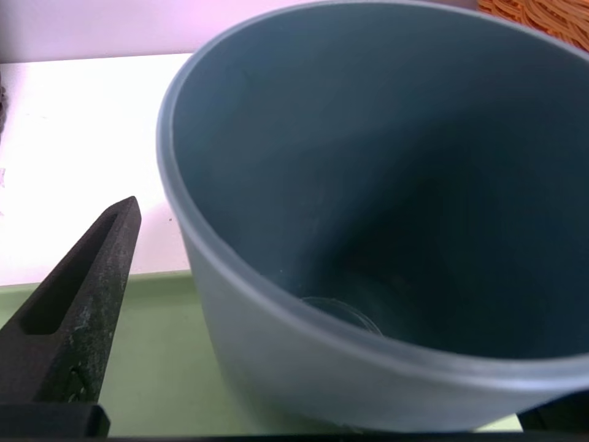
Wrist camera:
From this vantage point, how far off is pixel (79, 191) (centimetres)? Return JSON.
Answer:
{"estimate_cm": 18.0}
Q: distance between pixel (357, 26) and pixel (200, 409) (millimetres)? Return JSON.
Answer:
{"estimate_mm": 122}
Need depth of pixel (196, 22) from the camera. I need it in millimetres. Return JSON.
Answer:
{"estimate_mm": 238}
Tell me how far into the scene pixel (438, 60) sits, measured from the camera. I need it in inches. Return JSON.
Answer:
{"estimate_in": 3.1}
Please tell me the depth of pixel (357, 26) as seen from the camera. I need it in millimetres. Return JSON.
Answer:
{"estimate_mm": 76}
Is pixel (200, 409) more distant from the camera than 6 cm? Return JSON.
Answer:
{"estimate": true}
